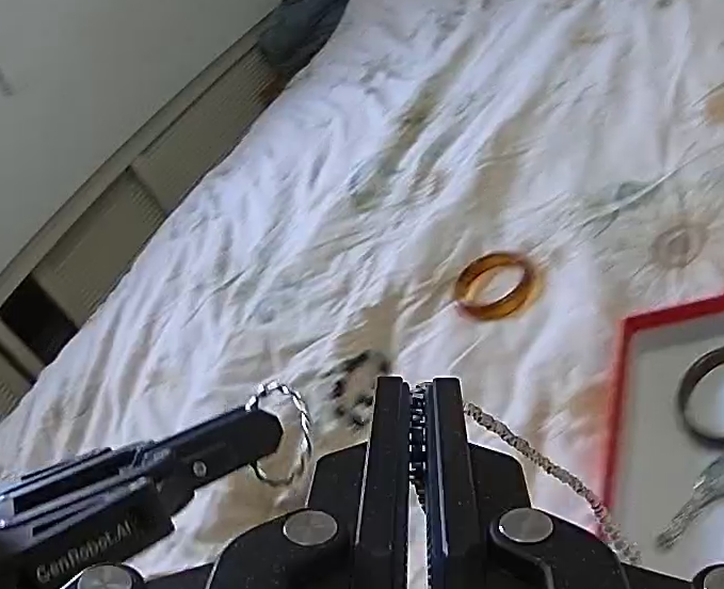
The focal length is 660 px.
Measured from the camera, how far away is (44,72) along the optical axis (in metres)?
1.617

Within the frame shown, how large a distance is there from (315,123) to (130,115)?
34.10 inches

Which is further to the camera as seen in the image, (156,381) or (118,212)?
(118,212)

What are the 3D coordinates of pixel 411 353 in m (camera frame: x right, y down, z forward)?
(0.044, 0.054, 0.593)

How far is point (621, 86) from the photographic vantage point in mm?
704

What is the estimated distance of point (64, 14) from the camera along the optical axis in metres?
1.652

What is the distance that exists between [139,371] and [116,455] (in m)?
0.634

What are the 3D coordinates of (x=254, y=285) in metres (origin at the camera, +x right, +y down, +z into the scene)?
(-0.138, -0.010, 0.840)

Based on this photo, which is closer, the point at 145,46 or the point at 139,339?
the point at 139,339

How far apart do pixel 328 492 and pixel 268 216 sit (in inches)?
36.79

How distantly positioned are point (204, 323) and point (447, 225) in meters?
0.358

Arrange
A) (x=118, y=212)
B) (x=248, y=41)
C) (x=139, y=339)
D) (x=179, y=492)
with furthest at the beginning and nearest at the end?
(x=248, y=41), (x=118, y=212), (x=139, y=339), (x=179, y=492)

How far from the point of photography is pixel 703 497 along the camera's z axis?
339 millimetres

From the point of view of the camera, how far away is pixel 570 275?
53.3cm

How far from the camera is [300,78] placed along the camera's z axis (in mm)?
1631

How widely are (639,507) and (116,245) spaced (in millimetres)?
1724

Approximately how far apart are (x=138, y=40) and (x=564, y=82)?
1.524 meters

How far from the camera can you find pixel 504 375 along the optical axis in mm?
513

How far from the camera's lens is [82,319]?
1.732m

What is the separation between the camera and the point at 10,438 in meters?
0.930

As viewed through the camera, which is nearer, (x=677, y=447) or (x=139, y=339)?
(x=677, y=447)

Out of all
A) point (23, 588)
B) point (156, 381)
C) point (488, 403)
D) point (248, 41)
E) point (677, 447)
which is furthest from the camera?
point (248, 41)

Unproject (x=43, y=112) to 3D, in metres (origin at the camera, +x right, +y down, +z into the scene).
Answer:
(-0.892, -0.478, 1.621)
